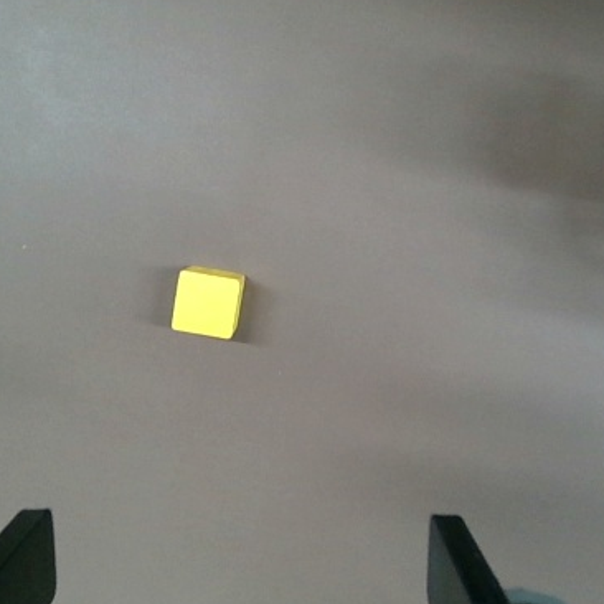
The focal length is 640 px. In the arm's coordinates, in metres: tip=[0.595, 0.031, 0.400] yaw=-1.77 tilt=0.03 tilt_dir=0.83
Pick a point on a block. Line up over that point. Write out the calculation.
Block: pixel (208, 304)
Going straight down, the gripper lands at: (284, 319)
Gap right in the picture ~ -0.059 m
Gap up in the picture ~ 0.020 m
Picture right, in the arm's axes = (cos(yaw), sin(yaw)) = (cos(-1.77), sin(-1.77)) = (-0.198, -0.980)
Picture up, in the arm's axes = (-sin(yaw), cos(yaw)) = (0.980, -0.198)
Move = gap right * picture right + gap up * picture up = -0.059 * (-0.198, -0.980) + 0.020 * (0.980, -0.198) = (0.031, 0.054) m
New position = tip + move = (0.595, 0.031) + (0.031, 0.054) = (0.626, 0.085) m
Distance to move = sqrt(0.031**2 + 0.054**2) = 0.062 m
Lined up already (within 0.02 m)? 0.062 >= 0.02, so no
